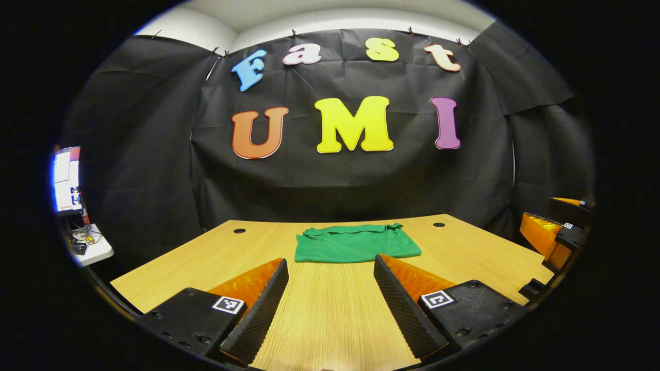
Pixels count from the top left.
### Give me the range from the camera to the spot at column 269, row 227.
It's about 64.7 cm away.

### Estimate depth: the spot at column 232, row 139.
71.4 cm.

### Is the spot at column 419, row 113 nearer the camera than the spot at column 231, row 196, or is it the reverse?
That would be the spot at column 419, row 113.

### Give me the depth of the spot at column 377, row 232.
55.4 cm or so.

### Looking at this photo, what's the depth of the spot at column 456, row 199?
67.8 cm, roughly.

### What's the distance from my viewpoint to the spot at column 442, row 135?
The depth is 62.7 cm.

